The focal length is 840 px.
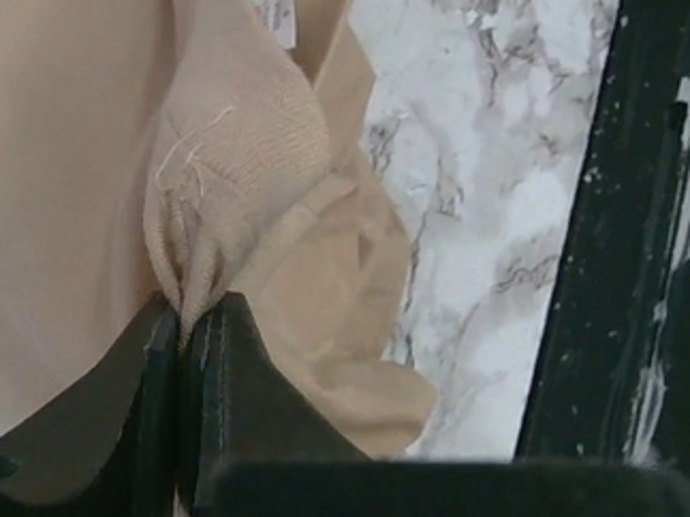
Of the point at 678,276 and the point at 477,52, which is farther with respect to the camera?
the point at 678,276

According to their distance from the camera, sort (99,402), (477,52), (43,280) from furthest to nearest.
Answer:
(477,52) > (43,280) > (99,402)

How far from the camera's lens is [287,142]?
0.445ft

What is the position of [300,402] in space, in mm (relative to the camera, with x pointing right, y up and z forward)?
(-5, -16, 95)

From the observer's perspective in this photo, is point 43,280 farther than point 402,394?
No

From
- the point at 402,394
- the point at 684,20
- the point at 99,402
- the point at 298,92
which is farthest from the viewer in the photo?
the point at 684,20

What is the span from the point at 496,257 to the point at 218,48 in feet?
0.938

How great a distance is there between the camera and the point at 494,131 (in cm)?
42.3

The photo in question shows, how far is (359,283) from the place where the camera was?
0.348m

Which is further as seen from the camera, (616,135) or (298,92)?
(616,135)

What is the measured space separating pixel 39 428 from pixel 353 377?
0.247 metres

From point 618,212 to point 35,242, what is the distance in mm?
316

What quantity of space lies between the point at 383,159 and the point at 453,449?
137mm

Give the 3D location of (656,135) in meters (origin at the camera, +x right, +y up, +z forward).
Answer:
(0.166, 0.067, 0.472)

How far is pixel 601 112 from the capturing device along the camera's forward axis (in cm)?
45.6

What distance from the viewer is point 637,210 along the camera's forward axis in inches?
18.16

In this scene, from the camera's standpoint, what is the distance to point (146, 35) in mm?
261

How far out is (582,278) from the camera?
0.441 m

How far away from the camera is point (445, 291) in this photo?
1.323 feet

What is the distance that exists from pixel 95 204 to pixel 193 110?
11.2 centimetres

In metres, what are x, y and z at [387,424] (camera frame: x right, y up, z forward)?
(0.015, -0.063, 0.328)

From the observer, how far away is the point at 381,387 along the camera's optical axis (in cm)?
32.9
